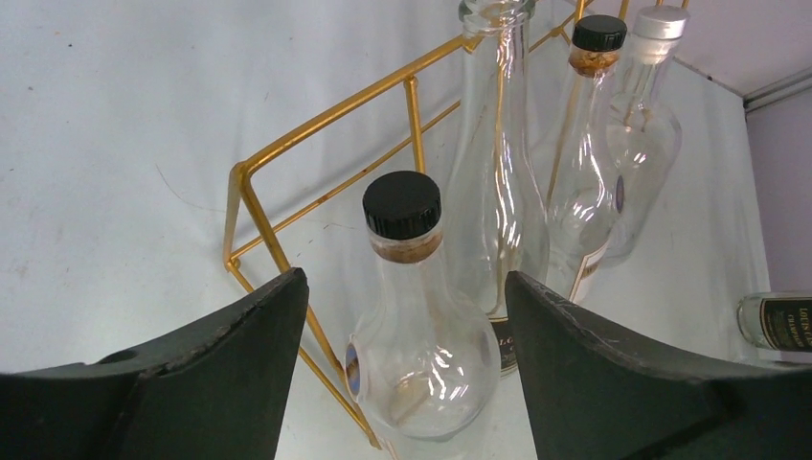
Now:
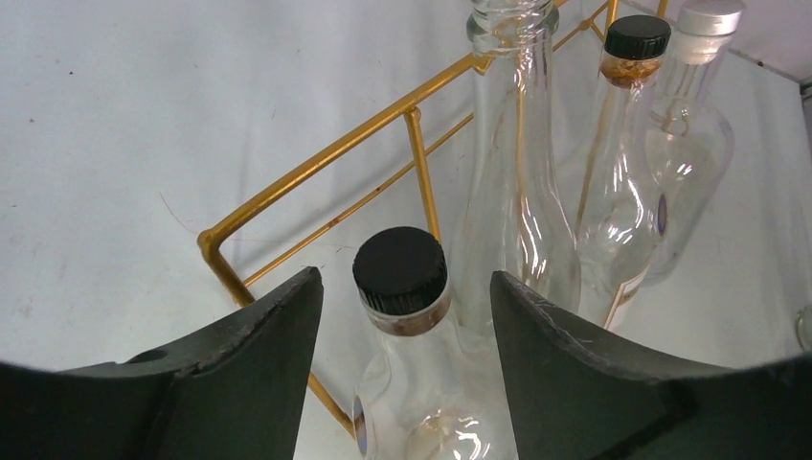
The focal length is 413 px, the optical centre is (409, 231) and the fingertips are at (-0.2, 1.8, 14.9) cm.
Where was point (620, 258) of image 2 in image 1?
[583, 234]
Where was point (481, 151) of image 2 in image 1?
[465, 126]
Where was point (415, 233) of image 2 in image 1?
[415, 173]
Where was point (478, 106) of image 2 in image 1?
[465, 85]
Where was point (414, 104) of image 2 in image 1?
[412, 74]
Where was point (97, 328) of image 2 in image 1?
[92, 290]
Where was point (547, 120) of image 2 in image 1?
[523, 96]
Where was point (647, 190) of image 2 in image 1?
[608, 173]
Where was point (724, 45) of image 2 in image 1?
[673, 49]
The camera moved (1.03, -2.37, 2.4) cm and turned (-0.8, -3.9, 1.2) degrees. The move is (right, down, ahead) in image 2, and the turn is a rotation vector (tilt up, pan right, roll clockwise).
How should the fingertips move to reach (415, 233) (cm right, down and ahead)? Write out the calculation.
Match in image 1: (415, 173)
Lens distortion: small
Corrected for the turn = (415, 173) rotated by (0.8, 3.9, -1.2) degrees = (442, 167)
Disparity in y = 167 - 233 = -66 px
Pixels from centre = 167 - 231 = -64 px
Depth = (focal length × move down - pixels from centre × move ahead) / disparity = (413 × (-2.37) - (-64) × 2.4) / (-66) = (-978.81 - (-153.6)) / (-66) = -825.21 / (-66) = 12.5 cm
Right of the camera = (x - centre x) × depth / focal length = (415 - 409) × 12.5 / 413 = 0.2 cm
Down from the camera = (y - centre y) × depth / focal length = (233 - 231) × 12.5 / 413 = 0.1 cm
Offset = (right, down, depth) - fingertips = (0.2, 0.1, 12.5) - (-0.2, 1.8, 14.9) = (0.4, -1.7, -2.4) cm
Between the fingers? no
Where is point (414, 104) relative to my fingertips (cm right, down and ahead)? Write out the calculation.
Match in image 1: (412, 74)
Lens distortion: small
Corrected for the turn = (412, 74) rotated by (0.8, 3.9, -1.2) degrees = (437, 67)
Disparity in y = 67 - 104 = -37 px
Pixels from centre = 67 - 231 = -164 px
Depth = (focal length × move down - pixels from centre × move ahead) / disparity = (413 × (-2.37) - (-164) × 2.4) / (-37) = (-978.81 - (-393.6)) / (-37) = -585.21 / (-37) = 15.8 cm
Right of the camera = (x - centre x) × depth / focal length = (414 - 409) × 15.8 / 413 = 0.2 cm
Down from the camera = (y - centre y) × depth / focal length = (104 - 231) × 15.8 / 413 = -4.9 cm
Offset = (right, down, depth) - fingertips = (0.2, -4.9, 15.8) - (-0.2, 1.8, 14.9) = (0.4, -6.7, 0.9) cm
Between the fingers? no
